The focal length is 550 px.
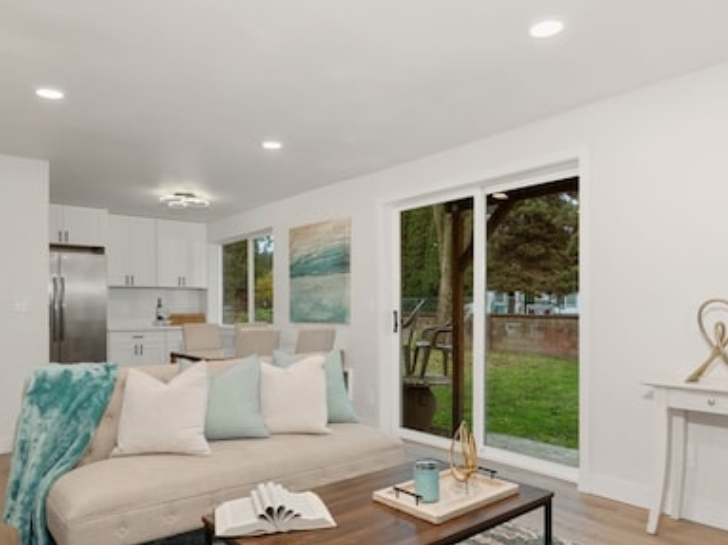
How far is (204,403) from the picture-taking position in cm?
270

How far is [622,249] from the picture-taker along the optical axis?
135 inches

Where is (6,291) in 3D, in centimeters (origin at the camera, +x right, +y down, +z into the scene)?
(-298, 16, 446)

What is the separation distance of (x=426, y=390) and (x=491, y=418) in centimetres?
68

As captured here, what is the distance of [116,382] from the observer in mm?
2680

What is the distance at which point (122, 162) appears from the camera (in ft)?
15.7

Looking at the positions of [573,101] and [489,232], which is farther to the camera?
[489,232]

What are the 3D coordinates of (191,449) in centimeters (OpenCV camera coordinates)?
(-83, 85, 254)

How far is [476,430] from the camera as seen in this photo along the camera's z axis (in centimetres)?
433

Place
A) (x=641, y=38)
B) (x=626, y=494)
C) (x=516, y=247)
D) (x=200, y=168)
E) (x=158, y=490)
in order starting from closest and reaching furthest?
(x=158, y=490), (x=641, y=38), (x=626, y=494), (x=516, y=247), (x=200, y=168)

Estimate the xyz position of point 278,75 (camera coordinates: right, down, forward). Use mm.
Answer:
(-474, -1070, 3078)

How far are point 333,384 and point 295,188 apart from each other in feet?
10.0

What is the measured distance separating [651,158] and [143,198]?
514 centimetres

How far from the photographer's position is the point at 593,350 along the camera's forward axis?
11.6ft

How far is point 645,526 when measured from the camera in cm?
290

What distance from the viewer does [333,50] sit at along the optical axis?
281 centimetres

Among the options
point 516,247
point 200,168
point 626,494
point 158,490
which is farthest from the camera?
point 200,168

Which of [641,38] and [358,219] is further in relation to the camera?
[358,219]

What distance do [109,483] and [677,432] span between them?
2.93m

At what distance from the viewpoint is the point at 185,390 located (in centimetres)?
266

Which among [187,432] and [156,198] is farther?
[156,198]

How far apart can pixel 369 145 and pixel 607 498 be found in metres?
2.96

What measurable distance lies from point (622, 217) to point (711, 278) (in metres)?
0.61
